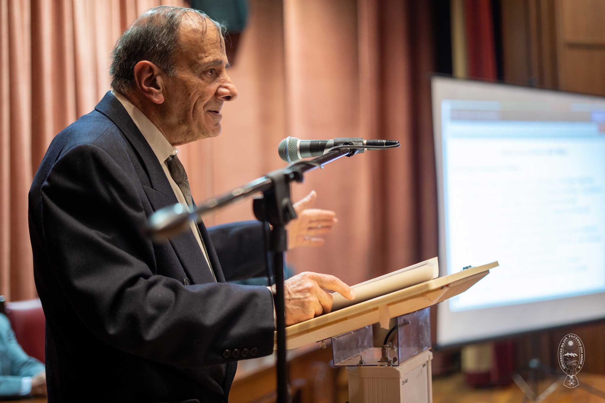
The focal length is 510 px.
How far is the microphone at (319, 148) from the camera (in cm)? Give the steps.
Edge pixels: (280, 158), (397, 141)
Actual size across the line of sight ≈ 30.1 cm
Size in pixels = sqrt((397 - 280)^2 + (158 - 141)^2) = 118 px
Depth = focal length * actual size / size in pixels = 510 * 30.1 / 118 = 130.1 cm
